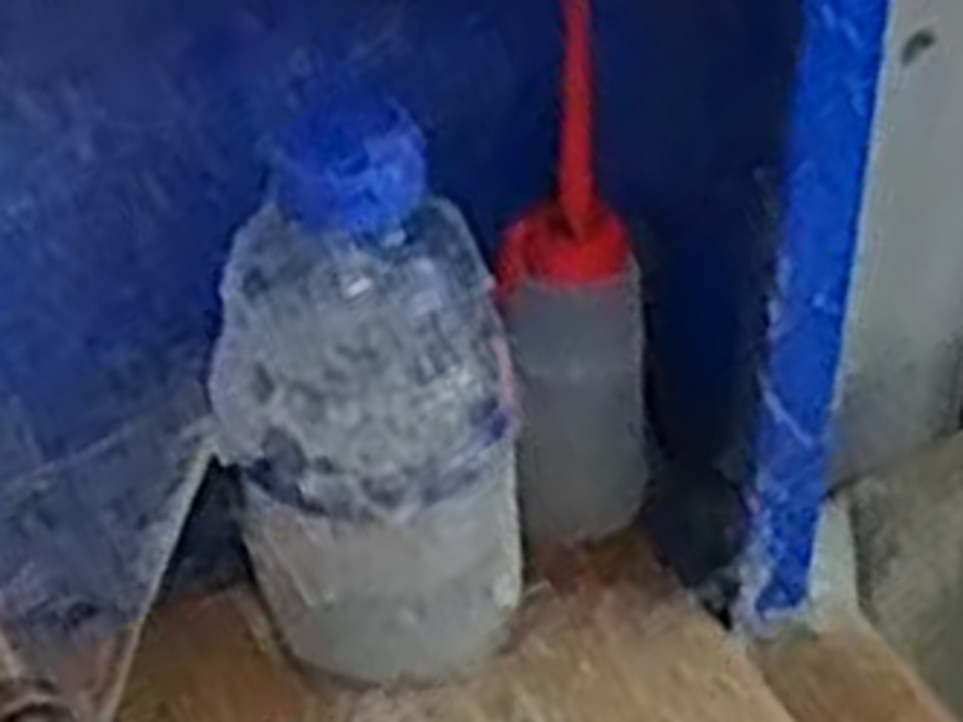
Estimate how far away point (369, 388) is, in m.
0.61
